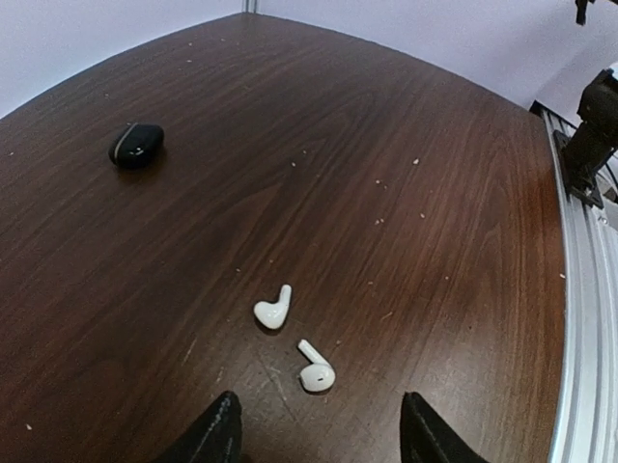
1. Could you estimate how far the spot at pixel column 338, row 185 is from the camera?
27.0 cm
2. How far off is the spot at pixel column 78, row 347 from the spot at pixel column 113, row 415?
4.9 cm
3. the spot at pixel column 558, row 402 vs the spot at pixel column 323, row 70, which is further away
the spot at pixel column 323, row 70
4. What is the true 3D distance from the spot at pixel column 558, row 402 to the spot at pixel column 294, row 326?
19.9 cm
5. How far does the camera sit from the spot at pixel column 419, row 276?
22.3 cm
